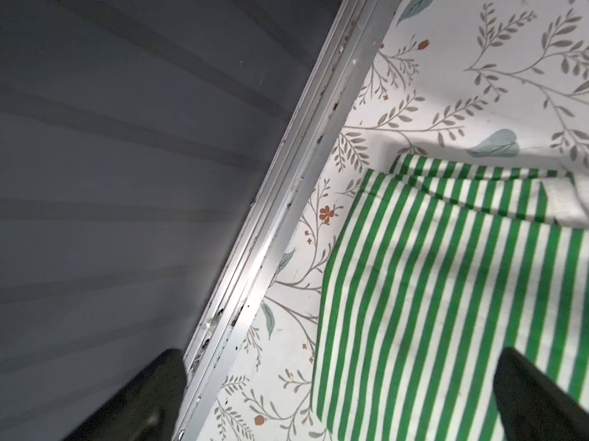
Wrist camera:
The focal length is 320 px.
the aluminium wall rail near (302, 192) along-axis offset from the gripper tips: 186 millimetres
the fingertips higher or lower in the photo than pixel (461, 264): lower
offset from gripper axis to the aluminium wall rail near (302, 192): 30 millimetres left, 45 millimetres down
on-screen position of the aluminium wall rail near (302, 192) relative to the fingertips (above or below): above
